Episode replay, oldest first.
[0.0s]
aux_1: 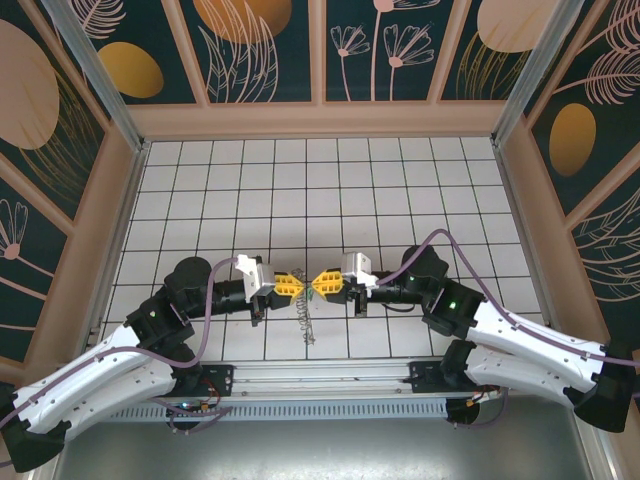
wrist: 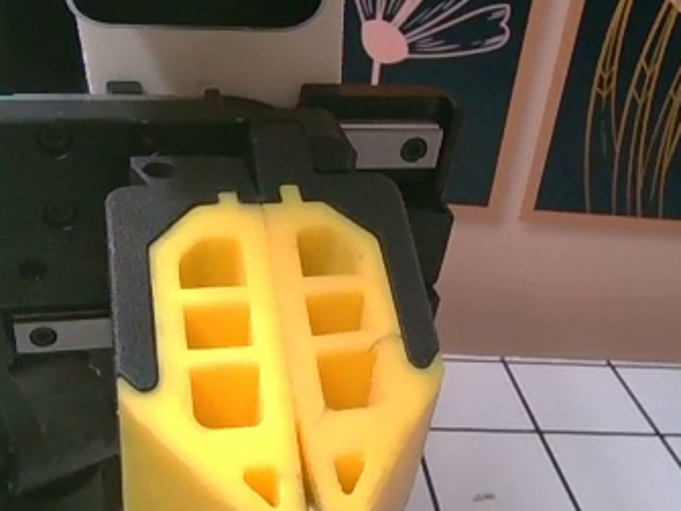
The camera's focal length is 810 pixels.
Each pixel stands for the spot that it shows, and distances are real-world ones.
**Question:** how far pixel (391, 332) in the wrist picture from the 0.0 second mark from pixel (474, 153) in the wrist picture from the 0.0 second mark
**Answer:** 606 mm

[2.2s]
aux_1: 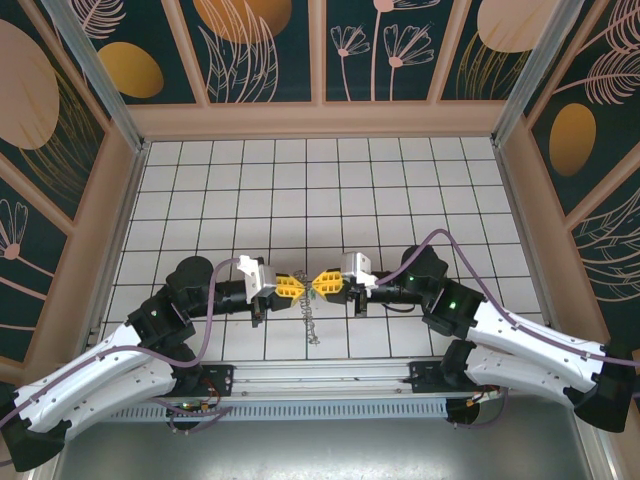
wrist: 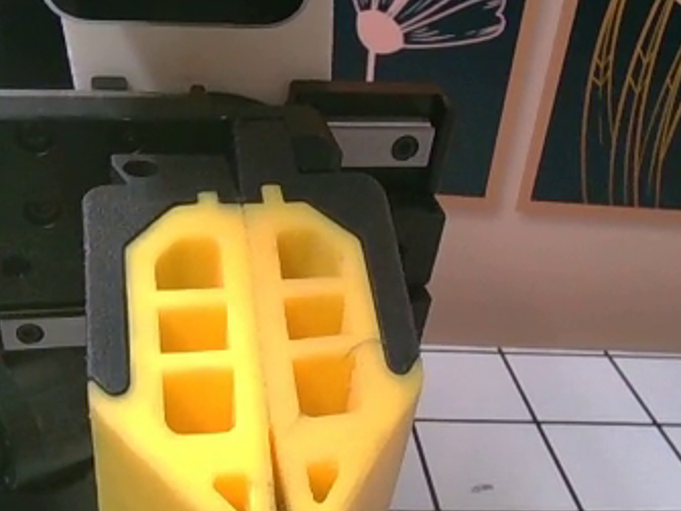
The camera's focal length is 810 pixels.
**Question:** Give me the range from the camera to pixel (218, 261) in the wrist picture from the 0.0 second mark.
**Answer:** 134 mm

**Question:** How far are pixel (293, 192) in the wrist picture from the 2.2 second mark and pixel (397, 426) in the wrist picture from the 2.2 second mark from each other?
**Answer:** 45 mm

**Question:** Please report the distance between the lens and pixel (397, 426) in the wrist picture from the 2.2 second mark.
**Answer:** 118 mm

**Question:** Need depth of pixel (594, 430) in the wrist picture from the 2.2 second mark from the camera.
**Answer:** 619 mm

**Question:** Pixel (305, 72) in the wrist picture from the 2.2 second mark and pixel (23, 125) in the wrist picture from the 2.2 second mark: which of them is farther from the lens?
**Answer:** pixel (305, 72) in the wrist picture from the 2.2 second mark

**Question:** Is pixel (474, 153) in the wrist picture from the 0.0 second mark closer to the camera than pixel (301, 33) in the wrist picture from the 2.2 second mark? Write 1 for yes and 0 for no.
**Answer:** 0

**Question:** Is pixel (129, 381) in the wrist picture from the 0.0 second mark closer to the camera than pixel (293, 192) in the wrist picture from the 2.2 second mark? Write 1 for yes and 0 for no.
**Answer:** 1

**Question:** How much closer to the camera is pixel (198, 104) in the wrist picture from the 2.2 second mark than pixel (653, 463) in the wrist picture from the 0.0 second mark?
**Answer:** 445 mm

